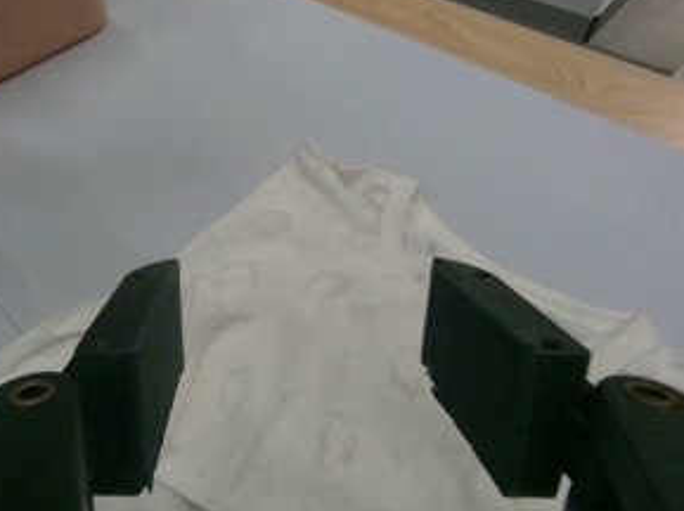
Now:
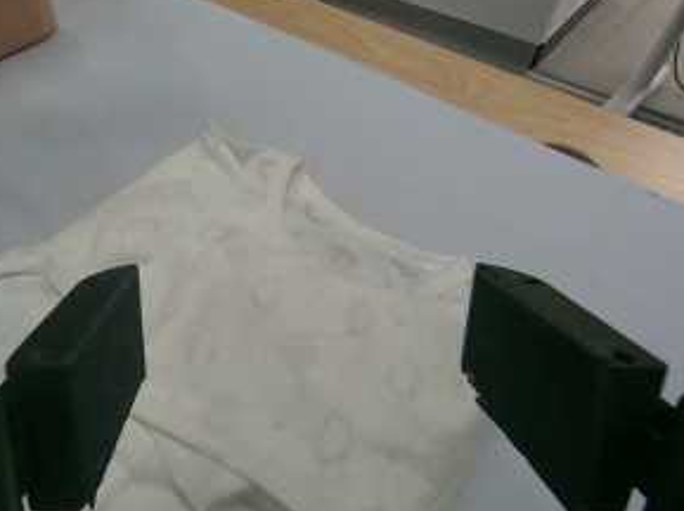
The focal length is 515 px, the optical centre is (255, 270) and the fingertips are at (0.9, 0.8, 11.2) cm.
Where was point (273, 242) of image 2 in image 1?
[400, 294]
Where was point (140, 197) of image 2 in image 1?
[234, 235]
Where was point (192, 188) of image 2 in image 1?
[294, 222]
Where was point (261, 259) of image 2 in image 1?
[391, 318]
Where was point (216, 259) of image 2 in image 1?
[337, 318]
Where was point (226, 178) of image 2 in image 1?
[331, 209]
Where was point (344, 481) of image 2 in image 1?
out of view
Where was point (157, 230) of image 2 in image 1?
[258, 278]
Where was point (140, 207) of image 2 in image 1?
[235, 247]
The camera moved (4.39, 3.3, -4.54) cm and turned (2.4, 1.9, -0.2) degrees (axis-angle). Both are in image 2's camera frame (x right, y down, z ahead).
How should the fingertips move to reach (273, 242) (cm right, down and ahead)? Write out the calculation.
Match in image 1: (400, 294)
Lens distortion: small
With the camera's turn undone = (400, 294) rotated by (-2.4, -1.9, 0.2) degrees = (382, 316)
Disparity in x = 382 − 273 = 109 px
Pixels from centre = 382 − 255 = 127 px
Depth = (focal length × move right − pixels from centre × move ahead) / disparity = (515 × 4.39 − 127 × (-4.54)) / 109 = (2260.85 − (-576.58)) / 109 = 2837.43 / 109 = 26.0 cm
Right of the camera = (x − centre x) × depth / focal length = (273 − 255) × 26.0 / 515 = 0.9 cm
Down from the camera = (y − centre y) × depth / focal length = (242 − 270) × 26.0 / 515 = -1.4 cm
Offset = (right, down, depth) − fingertips = (0.9, -1.4, 26.0) − (0.9, 0.8, 11.2) = (0.0, -2.2, 14.8) cm
Would the fingertips close on that exact spot? no
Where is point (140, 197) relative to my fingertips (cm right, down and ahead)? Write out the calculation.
Match in image 1: (234, 235)
Lens distortion: small
With the camera's turn undone = (234, 235) rotated by (-2.4, -1.9, 0.2) degrees = (217, 256)
Disparity in x = 217 − 140 = 77 px
Pixels from centre = 217 − 255 = -38 px
Depth = (focal length × move right − pixels from centre × move ahead) / disparity = (515 × 4.39 − (-38) × (-4.54)) / 77 = (2260.85 − 172.52) / 77 = 2088.33 / 77 = 27.1 cm
Right of the camera = (x − centre x) × depth / focal length = (140 − 255) × 27.1 / 515 = -6.1 cm
Down from the camera = (y − centre y) × depth / focal length = (197 − 270) × 27.1 / 515 = -3.8 cm
Offset = (right, down, depth) − fingertips = (-6.1, -3.8, 27.1) − (0.9, 0.8, 11.2) = (-7.0, -4.6, 15.9) cm
Would the fingertips close on that exact spot? no
